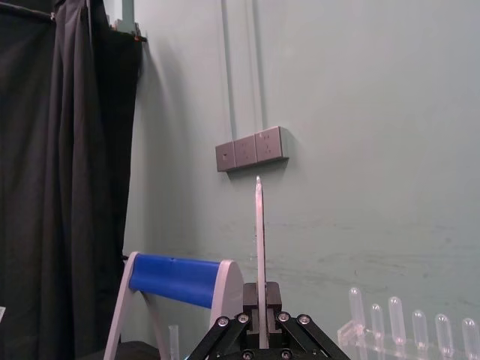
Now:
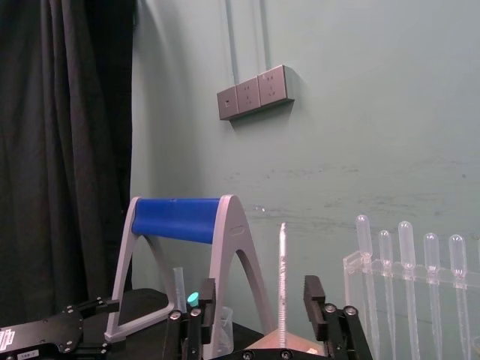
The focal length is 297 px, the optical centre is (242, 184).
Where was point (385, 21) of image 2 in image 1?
[372, 95]
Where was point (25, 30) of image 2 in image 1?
[36, 80]
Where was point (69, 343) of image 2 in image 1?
out of view
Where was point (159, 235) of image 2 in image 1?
[157, 293]
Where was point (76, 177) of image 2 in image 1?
[73, 223]
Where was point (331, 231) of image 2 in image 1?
[324, 286]
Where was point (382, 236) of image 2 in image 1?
[373, 310]
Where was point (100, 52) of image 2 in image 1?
[104, 101]
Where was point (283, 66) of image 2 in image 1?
[279, 127]
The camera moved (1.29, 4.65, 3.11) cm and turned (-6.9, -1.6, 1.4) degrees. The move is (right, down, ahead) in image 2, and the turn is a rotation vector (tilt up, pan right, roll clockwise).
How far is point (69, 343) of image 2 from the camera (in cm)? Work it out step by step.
Match in image 1: out of view, so can't triangulate
Depth ≈ 36.5 cm
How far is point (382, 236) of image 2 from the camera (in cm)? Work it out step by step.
Match in image 1: (373, 310)
Lens distortion: small
Corrected for the turn = (373, 310) rotated by (6.9, 1.6, -1.4) degrees = (380, 268)
Disparity in y = 268 - 236 = 32 px
Pixels from centre = 268 - 184 = 84 px
Depth = (focal length · move down - pixels from centre · move ahead) / disparity = (297 · 4.65 - 84 · 3.11) / 32 = (1381.05 - 261.24) / 32 = 1119.81 / 32 = 35.0 cm
